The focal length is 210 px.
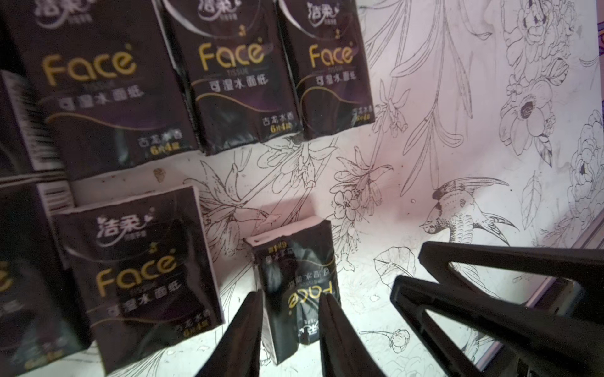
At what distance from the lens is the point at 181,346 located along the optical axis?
11.2 cm

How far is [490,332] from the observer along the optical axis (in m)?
0.079

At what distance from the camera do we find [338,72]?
0.104m

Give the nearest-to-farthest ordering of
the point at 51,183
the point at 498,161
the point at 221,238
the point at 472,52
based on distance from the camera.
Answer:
the point at 51,183 < the point at 221,238 < the point at 472,52 < the point at 498,161

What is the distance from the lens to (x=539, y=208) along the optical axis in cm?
23.4

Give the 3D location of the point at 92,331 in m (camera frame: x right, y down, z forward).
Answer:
(-0.073, 0.051, 0.078)

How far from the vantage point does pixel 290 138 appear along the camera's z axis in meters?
0.122

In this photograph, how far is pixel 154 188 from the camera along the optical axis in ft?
0.330

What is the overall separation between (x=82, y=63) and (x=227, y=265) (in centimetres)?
9.8

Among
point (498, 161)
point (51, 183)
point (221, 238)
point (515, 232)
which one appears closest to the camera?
point (51, 183)

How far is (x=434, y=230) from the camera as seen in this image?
0.575ft

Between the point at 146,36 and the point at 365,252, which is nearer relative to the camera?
the point at 146,36

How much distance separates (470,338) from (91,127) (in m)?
0.322

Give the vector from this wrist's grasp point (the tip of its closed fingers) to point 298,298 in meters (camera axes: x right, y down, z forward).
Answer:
(0.003, 0.004, 0.013)

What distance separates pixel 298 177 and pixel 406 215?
3.73 inches

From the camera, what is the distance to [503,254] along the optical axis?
0.337 ft

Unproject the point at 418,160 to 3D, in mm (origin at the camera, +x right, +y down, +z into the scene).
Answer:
(96, -18, 161)

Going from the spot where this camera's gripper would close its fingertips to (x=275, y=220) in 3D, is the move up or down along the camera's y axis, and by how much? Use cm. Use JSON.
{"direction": "up", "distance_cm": 3.1}

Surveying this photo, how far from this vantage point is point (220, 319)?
95 millimetres

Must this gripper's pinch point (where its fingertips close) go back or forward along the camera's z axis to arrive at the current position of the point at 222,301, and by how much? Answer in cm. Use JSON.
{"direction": "forward", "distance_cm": 2.2}

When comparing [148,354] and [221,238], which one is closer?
[148,354]

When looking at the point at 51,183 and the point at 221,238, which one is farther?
the point at 221,238

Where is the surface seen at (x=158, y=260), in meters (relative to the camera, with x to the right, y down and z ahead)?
(-0.053, 0.028, 0.084)

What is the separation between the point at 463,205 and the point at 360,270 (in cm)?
11.5

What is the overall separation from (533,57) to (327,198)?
25.3 cm

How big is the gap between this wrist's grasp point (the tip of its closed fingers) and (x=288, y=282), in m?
0.011

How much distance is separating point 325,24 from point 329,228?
0.093 meters
